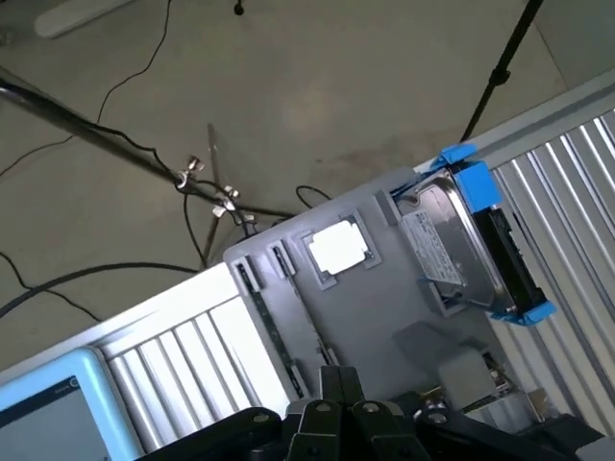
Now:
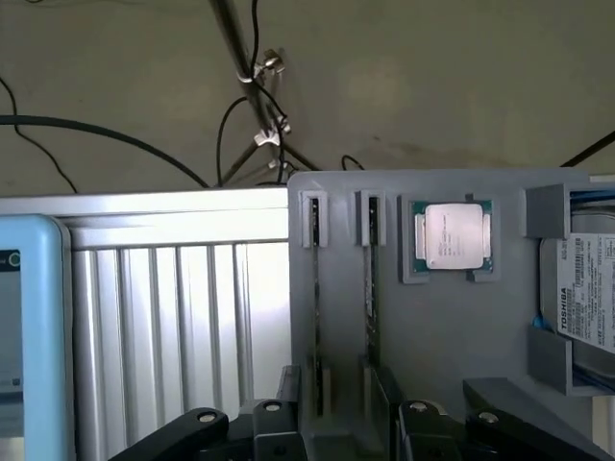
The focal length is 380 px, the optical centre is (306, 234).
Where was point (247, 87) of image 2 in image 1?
[184, 189]
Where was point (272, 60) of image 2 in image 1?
[193, 163]
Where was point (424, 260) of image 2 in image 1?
[327, 271]
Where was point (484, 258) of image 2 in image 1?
[365, 252]
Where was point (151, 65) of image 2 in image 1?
[110, 185]
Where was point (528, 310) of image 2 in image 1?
[412, 271]
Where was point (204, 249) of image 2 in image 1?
[189, 323]
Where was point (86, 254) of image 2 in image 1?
[117, 359]
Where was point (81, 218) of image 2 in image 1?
[104, 338]
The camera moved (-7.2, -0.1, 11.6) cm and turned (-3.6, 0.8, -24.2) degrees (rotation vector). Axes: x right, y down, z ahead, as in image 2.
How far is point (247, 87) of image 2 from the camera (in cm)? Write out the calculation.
Match in image 1: (184, 189)
Lens distortion: small
Corrected for the turn = (184, 189) rotated by (3.6, -0.8, 24.2) degrees = (211, 117)
Shift in x = 211 - 247 = -36 px
Pixels from centre = 211 - 306 = -95 px
Depth = (focal length · move right - pixels from centre · move ahead) / shift = (380 · (-7.2) - (-95) · 11.6) / (-36) = (-2736 - (-1102)) / (-36) = -1634 / (-36) = 45.4 cm
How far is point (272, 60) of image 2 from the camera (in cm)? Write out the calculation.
Match in image 1: (193, 163)
Lens distortion: small
Corrected for the turn = (193, 163) rotated by (3.6, -0.8, 24.2) degrees = (230, 96)
Shift in x = 230 - 272 = -42 px
Pixels from centre = 230 - 306 = -76 px
Depth = (focal length · move right - pixels from centre · move ahead) / shift = (380 · (-7.2) - (-76) · 11.6) / (-42) = (-2736 - (-881.6)) / (-42) = -1854.4 / (-42) = 44.2 cm
